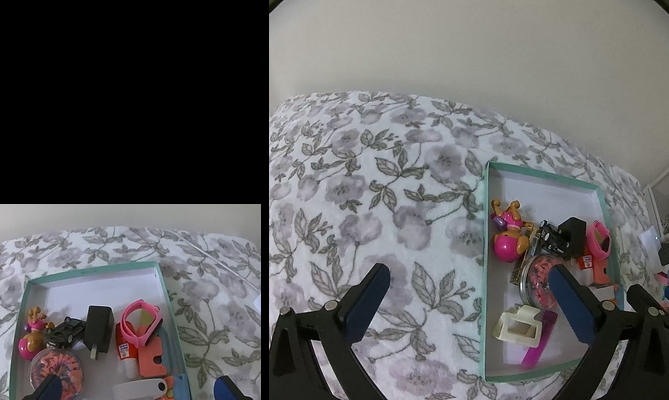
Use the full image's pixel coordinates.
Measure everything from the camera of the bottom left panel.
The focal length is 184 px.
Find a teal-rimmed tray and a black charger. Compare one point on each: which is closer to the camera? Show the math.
Teal-rimmed tray: at (91, 271), depth ≈ 29.1 cm
Black charger: at (98, 330), depth ≈ 21.9 cm
Depths: 21.9 < 29.1
Answer: black charger
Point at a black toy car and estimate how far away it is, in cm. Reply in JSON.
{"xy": [66, 334], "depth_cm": 20.6}
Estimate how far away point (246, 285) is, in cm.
30.8
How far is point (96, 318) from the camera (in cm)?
22.5
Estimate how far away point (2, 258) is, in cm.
36.1
